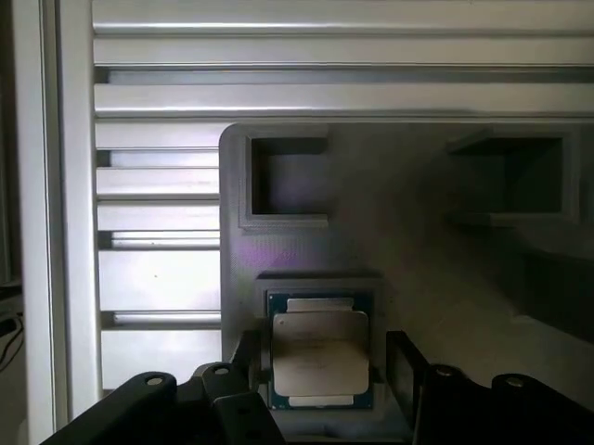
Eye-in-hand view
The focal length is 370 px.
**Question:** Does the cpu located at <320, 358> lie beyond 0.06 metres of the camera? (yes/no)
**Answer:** Yes.

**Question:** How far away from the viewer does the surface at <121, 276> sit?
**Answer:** 0.177 metres.

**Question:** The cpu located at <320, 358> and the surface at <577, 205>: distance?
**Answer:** 0.115 metres.

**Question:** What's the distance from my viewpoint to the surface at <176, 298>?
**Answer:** 0.177 metres.

